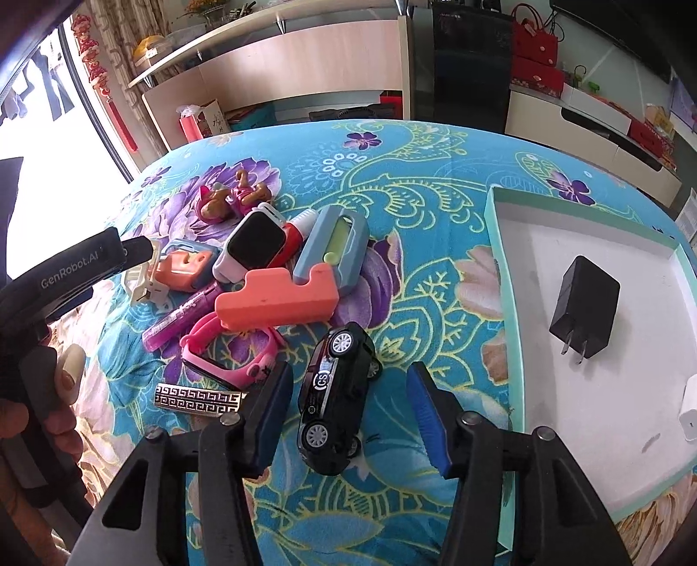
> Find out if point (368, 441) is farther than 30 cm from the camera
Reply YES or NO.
NO
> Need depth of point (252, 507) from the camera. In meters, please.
About 0.105 m from the camera.
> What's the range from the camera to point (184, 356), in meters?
Depth: 0.139 m.
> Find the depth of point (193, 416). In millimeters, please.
Close to 136 mm.
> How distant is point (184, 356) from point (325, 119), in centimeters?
Just about 123.7 cm.
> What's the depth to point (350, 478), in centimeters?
Looks like 11.1 cm.
